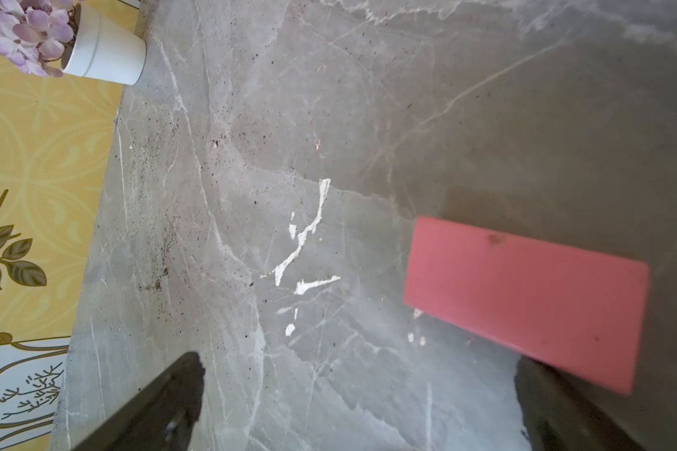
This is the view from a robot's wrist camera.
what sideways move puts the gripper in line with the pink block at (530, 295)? 5 cm to the right
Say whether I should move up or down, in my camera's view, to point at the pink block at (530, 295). up
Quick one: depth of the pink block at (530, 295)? 8 cm
